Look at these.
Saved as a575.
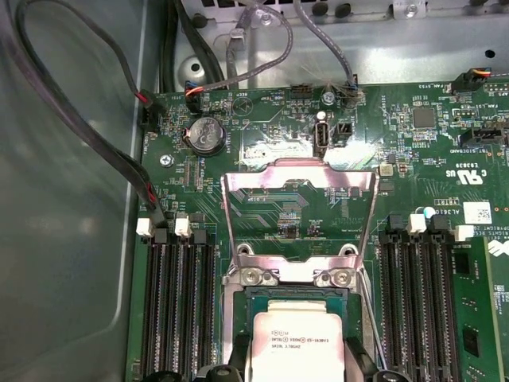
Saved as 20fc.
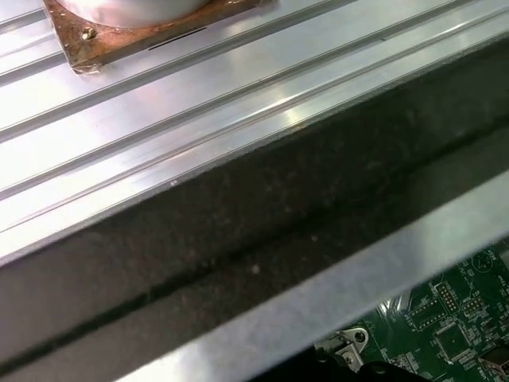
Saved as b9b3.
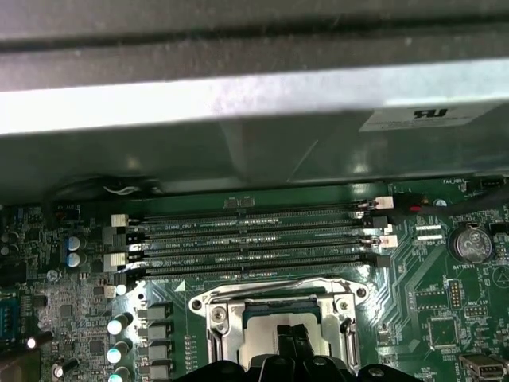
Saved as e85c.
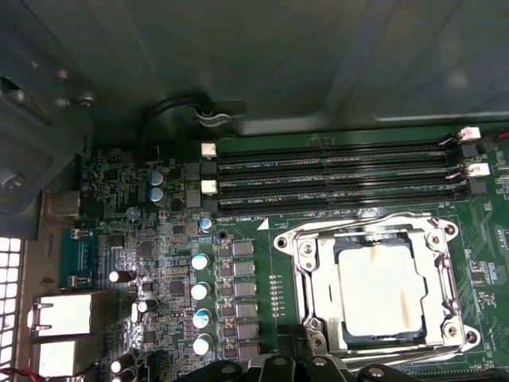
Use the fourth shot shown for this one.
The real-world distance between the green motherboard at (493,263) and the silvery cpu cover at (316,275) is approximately 10.0 cm.
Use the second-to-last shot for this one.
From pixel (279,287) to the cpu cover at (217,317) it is 3.8 cm.
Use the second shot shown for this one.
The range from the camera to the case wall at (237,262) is 2.9 cm.
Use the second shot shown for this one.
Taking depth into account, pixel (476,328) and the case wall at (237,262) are 20.1 cm apart.
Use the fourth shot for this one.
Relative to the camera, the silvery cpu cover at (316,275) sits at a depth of 16.4 cm.
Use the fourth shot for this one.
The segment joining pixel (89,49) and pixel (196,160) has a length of 8.4 cm.
